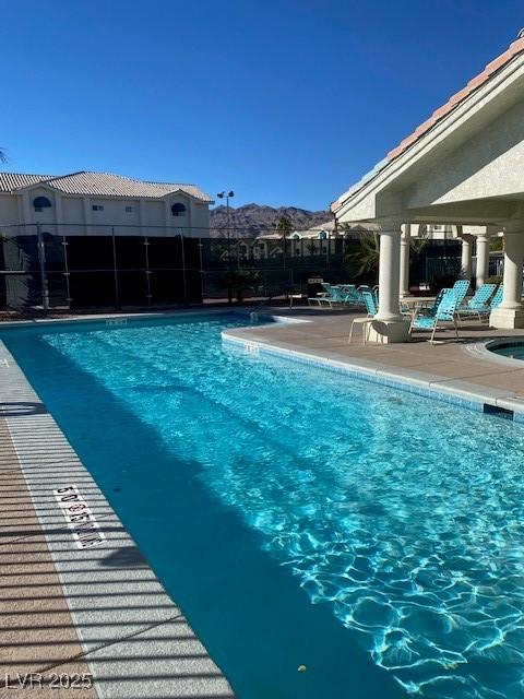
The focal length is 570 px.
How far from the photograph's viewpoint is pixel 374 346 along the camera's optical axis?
10531 millimetres

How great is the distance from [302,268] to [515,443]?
1800 cm

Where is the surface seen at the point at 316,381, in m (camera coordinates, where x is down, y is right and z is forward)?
(0.49, 0.82, 8.66)

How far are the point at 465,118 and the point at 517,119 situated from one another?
759 mm

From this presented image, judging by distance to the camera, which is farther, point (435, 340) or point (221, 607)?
point (435, 340)

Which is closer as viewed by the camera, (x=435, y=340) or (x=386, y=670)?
(x=386, y=670)

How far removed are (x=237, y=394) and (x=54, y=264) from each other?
13.5 m

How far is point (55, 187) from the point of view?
4019cm

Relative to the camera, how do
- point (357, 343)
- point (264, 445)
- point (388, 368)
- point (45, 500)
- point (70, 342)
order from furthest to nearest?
1. point (70, 342)
2. point (357, 343)
3. point (388, 368)
4. point (264, 445)
5. point (45, 500)

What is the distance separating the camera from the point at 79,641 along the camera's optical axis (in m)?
2.32

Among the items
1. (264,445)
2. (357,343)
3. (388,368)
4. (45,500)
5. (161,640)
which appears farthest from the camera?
(357,343)

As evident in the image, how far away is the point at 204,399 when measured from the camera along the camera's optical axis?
318 inches

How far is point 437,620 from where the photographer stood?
10.1 ft

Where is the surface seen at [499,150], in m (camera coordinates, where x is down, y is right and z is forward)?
(-2.87, 3.42, 8.19)

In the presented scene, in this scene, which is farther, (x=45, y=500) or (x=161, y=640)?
(x=45, y=500)

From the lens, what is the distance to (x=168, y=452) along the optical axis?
5.85 meters

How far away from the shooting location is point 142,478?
16.8 feet

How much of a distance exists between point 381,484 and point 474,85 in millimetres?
6191

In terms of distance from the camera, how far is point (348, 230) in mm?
29438

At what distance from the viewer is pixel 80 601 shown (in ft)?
8.59

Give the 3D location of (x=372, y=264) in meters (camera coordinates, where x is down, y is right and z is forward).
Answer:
(-3.61, 4.73, 24.22)

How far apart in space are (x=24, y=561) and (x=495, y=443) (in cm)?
456

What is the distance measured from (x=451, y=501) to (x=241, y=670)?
2.43 metres
